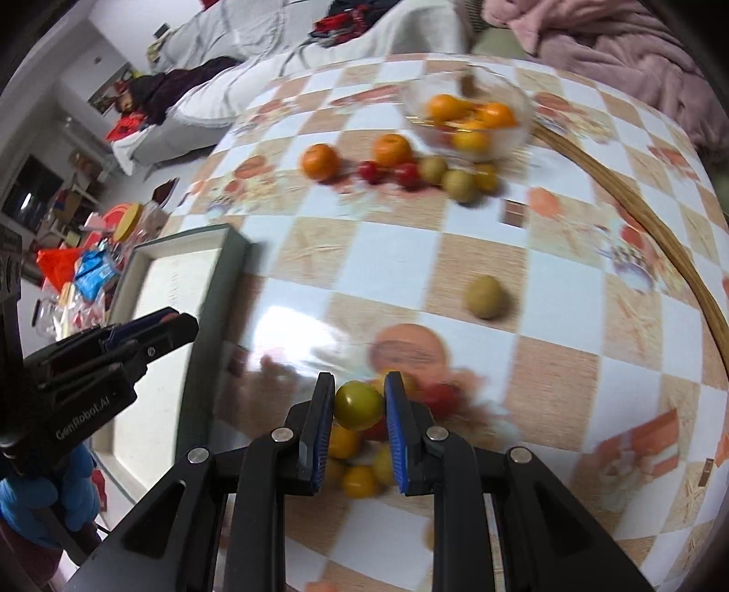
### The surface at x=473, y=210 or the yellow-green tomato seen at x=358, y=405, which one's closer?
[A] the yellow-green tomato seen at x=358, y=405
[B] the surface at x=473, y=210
[A] the yellow-green tomato seen at x=358, y=405

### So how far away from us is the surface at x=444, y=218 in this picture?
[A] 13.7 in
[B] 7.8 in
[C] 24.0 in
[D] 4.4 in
[B] 7.8 in

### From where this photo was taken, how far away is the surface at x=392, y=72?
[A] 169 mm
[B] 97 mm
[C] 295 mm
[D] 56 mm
[C] 295 mm

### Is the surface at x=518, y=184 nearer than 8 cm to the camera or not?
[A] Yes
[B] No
[B] No

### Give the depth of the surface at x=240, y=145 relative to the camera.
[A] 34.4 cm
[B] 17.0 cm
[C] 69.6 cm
[A] 34.4 cm

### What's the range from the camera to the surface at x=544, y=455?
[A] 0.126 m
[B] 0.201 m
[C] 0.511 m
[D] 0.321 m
[A] 0.126 m

